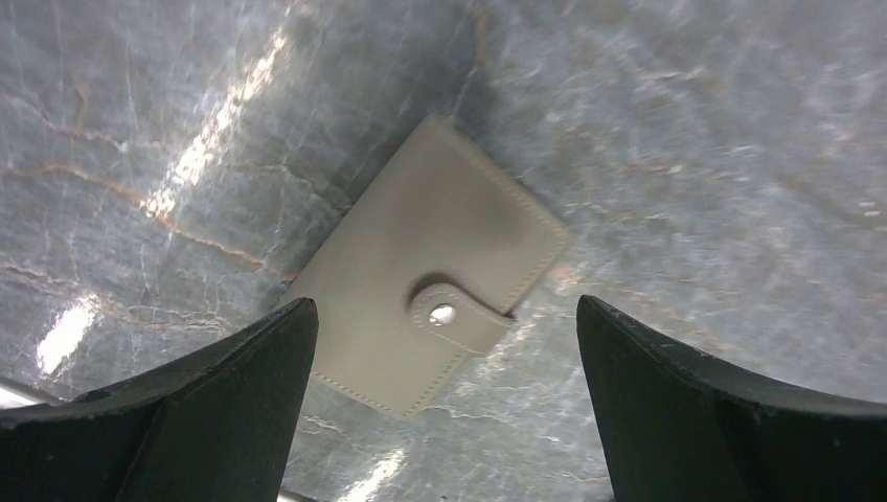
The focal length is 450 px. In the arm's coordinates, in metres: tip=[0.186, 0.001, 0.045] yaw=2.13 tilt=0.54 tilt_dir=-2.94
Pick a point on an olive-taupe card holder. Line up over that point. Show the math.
Olive-taupe card holder: pixel (441, 248)
Where the gripper would land: (429, 272)
Offset right in the image ≈ 0.005 m
Offset up in the image ≈ 0.010 m
Image right, in the arm's axes = (cos(yaw), sin(yaw)) = (cos(2.13), sin(2.13)) = (-0.531, 0.848)
Image up, in the arm's axes = (-sin(yaw), cos(yaw)) = (-0.848, -0.531)
Move = offset right × image right + offset up × image up = 0.005 × (-0.531, 0.848) + 0.010 × (-0.848, -0.531) = (-0.011, -0.001) m
Goal = tip + move = (0.186, 0.001) + (-0.011, -0.001) = (0.175, 0.000) m
Length of the move = √((-0.011)² + (-0.001)²) = 0.011 m
Already lined up (within 0.02 m)? 0.011 < 0.02, so yes
